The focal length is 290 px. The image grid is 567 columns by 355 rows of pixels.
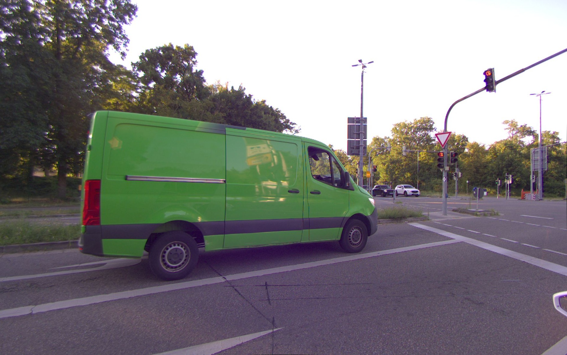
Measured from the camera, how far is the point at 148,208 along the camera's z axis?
4060 mm

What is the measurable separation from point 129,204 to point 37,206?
1763cm

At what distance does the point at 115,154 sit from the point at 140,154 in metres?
0.30

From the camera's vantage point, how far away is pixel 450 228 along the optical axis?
9335 mm

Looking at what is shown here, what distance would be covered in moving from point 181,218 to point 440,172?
76.3 metres

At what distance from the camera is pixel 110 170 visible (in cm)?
388

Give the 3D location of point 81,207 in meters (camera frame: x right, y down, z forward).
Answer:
(-2.59, 0.33, 3.68)

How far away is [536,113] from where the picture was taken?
40.9 metres

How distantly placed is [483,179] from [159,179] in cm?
7139

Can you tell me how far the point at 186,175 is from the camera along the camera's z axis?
4382mm

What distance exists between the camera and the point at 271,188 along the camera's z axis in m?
5.11

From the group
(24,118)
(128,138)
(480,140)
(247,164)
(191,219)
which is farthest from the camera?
(480,140)

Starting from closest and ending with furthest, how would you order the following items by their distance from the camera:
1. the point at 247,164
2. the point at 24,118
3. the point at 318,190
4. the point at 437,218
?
the point at 247,164, the point at 318,190, the point at 437,218, the point at 24,118

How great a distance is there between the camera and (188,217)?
4325mm

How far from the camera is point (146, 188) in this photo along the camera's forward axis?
4.08 m

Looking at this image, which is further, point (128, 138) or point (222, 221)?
point (222, 221)

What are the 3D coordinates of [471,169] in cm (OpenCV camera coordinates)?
(4035, -220, 6317)

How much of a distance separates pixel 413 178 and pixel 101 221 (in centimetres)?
7718

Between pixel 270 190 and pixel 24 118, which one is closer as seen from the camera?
pixel 270 190

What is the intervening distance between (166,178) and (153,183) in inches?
7.2

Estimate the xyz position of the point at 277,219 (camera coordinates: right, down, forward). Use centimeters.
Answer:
(-15, 68, 515)

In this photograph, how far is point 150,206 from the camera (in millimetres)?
4082

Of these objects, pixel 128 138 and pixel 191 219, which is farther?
pixel 191 219
